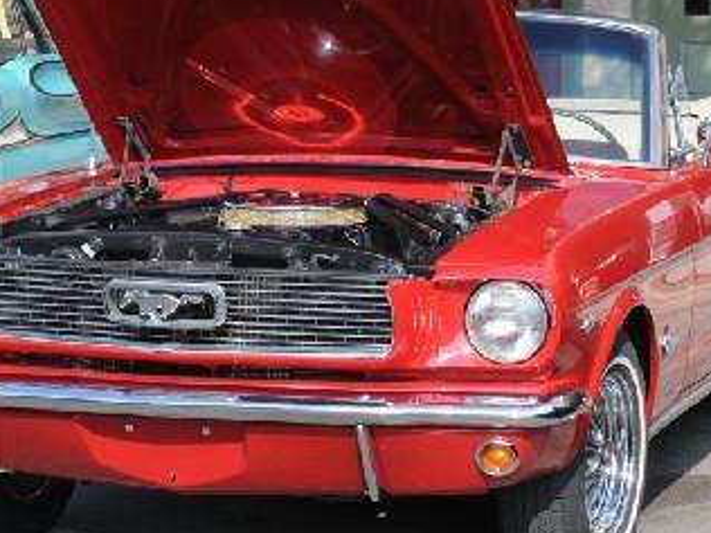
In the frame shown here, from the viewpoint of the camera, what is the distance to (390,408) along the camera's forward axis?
507 cm

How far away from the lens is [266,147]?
661cm

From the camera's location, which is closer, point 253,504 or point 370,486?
point 370,486

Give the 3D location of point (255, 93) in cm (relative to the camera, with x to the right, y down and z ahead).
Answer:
(-30, -52, 654)

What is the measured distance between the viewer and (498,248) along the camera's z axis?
17.2 feet

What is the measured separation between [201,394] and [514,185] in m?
1.27

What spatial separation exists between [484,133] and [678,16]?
818 centimetres

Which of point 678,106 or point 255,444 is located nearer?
point 255,444

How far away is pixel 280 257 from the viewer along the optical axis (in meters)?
5.31

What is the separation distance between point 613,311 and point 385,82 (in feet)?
3.96

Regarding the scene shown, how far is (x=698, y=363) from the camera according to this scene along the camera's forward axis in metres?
6.39

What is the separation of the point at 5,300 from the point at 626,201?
166cm

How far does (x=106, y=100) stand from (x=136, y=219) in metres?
0.58

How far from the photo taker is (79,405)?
17.3ft

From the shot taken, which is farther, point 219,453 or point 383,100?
point 383,100

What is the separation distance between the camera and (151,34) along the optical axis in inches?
254

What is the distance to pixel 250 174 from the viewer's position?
6.51 metres

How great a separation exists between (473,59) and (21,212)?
52.8 inches

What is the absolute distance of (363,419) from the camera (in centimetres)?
506

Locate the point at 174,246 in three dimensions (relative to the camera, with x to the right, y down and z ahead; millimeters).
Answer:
(-464, -52, 5558)

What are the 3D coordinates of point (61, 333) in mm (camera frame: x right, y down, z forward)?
(-729, 168, 5400)
